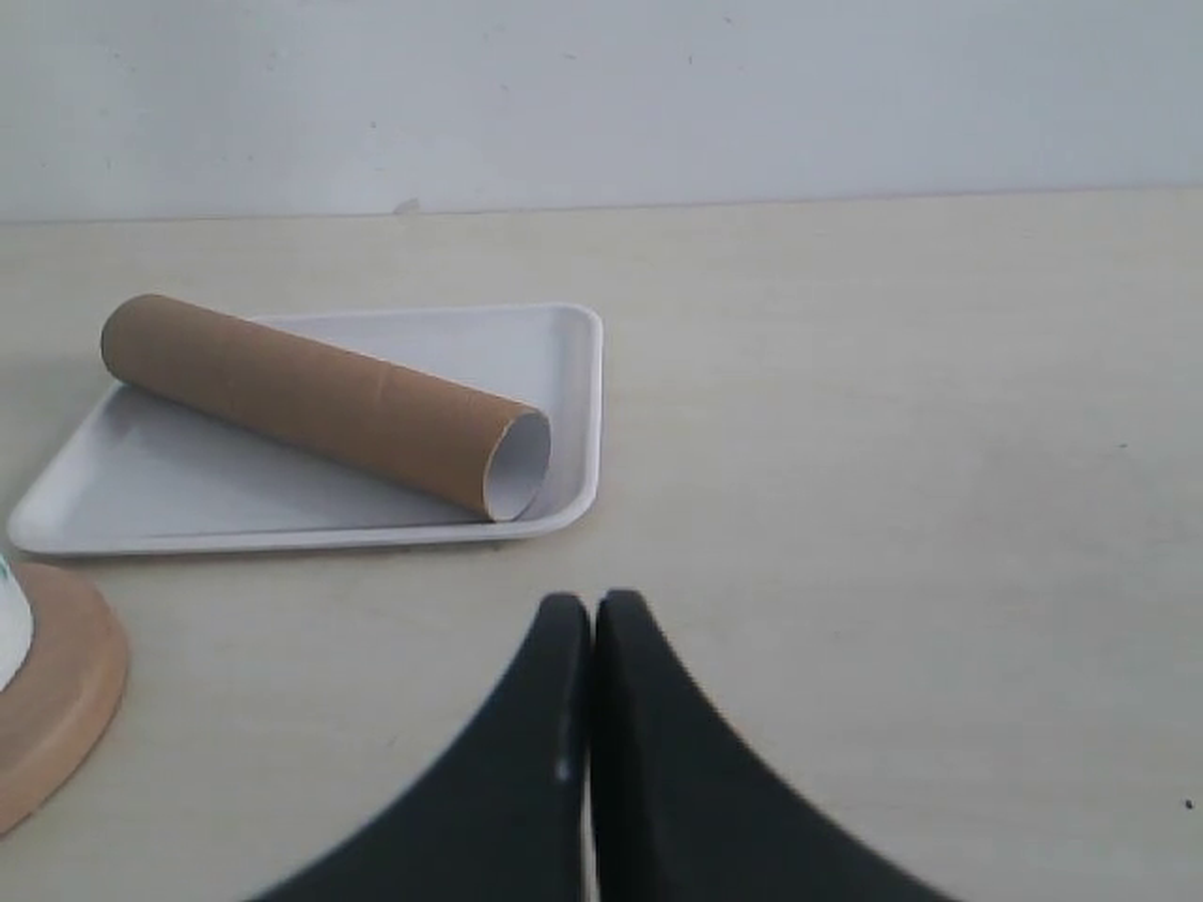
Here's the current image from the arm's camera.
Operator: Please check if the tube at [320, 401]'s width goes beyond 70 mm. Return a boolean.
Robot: false
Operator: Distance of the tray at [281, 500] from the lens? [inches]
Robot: 17 in
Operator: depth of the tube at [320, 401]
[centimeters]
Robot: 41 cm
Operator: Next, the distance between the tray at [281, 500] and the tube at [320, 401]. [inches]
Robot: 2 in
